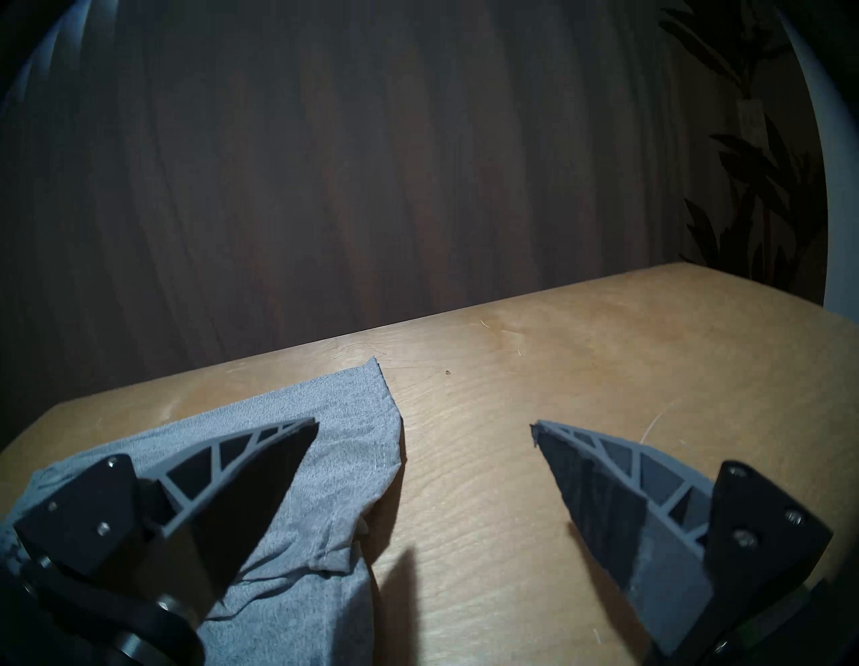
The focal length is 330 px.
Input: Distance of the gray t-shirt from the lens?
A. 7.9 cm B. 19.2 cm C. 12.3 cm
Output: C
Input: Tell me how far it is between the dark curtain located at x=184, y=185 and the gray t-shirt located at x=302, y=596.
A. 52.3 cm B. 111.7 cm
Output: B
